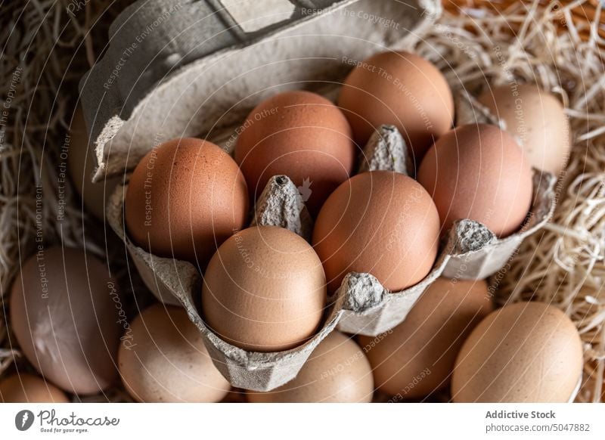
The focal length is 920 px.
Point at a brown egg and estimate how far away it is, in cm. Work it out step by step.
Pixel: (67, 318)
Endpoints: (48, 249), (88, 394)
Size in the image = √((88 − 48)² + (394 − 249)²) = 150 px
True size ≈ 5.6 cm
Distance = focal length × true size ÷ size in the image = 920 × 5.6 ÷ 150 = 34.3 cm
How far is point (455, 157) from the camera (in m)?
0.323
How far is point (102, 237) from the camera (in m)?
0.384
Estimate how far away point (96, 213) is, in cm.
37.9
